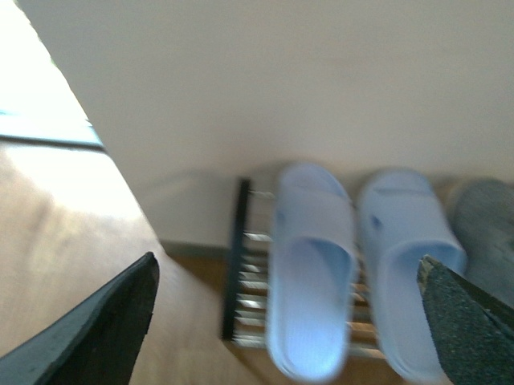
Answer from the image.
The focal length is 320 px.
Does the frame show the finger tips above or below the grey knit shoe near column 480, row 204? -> below
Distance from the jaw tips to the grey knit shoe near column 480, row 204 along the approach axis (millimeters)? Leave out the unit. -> 238
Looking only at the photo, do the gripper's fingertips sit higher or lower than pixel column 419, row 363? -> higher
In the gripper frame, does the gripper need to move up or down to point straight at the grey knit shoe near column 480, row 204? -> down
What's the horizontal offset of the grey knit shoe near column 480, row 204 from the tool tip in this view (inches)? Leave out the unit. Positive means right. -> 9.9
